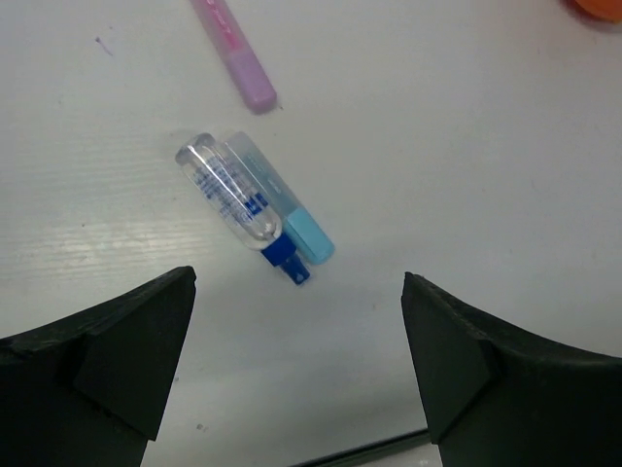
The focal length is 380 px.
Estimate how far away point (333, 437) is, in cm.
30.0
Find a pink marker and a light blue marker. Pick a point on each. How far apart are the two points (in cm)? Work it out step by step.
Pink marker: pixel (247, 72), depth: about 28.6 cm
Light blue marker: pixel (301, 228), depth: about 28.8 cm
Offset in the image plane: about 12.4 cm
Depth offset = 28.8 - 28.6 = 0.2 cm
Total distance = sqrt(offset in the image plane^2 + depth offset^2) = sqrt(12.4^2 + 0.2^2) = 12.4 cm
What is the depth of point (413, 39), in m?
0.342
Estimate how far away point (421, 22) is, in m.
0.345
